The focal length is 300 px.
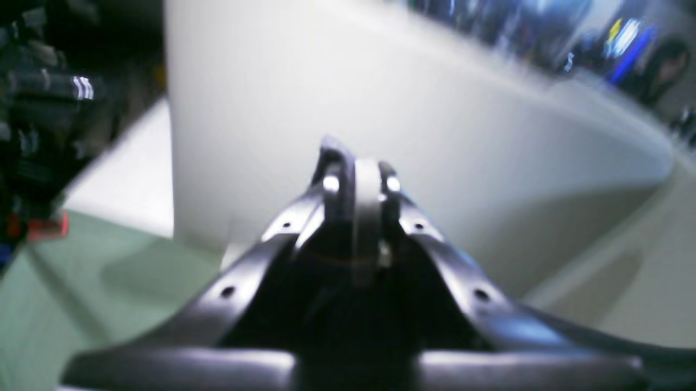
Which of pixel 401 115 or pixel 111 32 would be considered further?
pixel 111 32

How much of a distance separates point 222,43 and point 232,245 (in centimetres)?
36.3

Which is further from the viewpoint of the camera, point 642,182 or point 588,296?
point 588,296

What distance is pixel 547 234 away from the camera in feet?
1.786

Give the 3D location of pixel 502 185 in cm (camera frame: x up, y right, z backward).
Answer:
(2.0, 23.8, -47.3)

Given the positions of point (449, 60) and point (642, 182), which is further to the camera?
point (642, 182)

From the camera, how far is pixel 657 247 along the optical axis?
1.591 ft

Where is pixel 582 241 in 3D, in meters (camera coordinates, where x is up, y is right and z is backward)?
(-0.082, 0.429, -0.552)

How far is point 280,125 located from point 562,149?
0.402 m

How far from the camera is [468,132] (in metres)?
0.411

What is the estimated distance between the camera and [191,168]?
462 mm

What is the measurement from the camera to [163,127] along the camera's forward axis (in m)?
0.795

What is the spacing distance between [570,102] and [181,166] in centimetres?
56.4

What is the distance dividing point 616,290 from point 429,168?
436mm

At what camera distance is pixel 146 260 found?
1.721ft

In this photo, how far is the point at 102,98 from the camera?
643mm

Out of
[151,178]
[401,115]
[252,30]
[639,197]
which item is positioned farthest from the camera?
[151,178]

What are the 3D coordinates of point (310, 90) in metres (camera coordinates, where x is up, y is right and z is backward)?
(0.138, -0.056, -0.377)

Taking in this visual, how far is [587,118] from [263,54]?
426 millimetres

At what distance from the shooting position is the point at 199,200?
0.505 m

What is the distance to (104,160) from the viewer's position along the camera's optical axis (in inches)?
25.52

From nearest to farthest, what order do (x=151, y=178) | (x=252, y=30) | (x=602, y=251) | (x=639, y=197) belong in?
(x=252, y=30) → (x=639, y=197) → (x=602, y=251) → (x=151, y=178)

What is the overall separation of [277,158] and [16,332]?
1.407 feet
